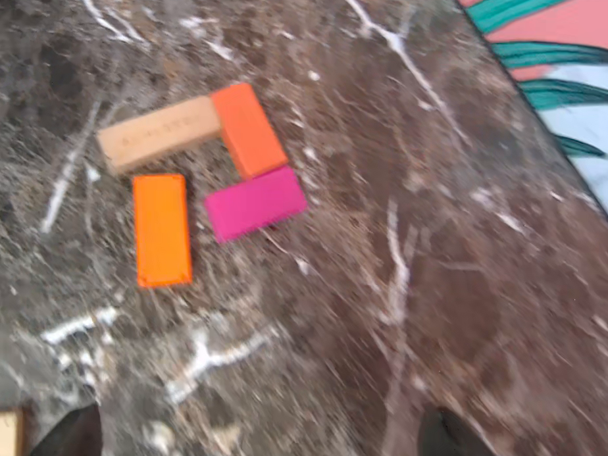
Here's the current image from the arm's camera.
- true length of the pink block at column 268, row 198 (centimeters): 6.2
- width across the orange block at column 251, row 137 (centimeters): 3.2
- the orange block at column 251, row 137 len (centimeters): 5.9
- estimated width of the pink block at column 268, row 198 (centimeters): 2.8
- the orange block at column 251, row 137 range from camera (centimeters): 29.0
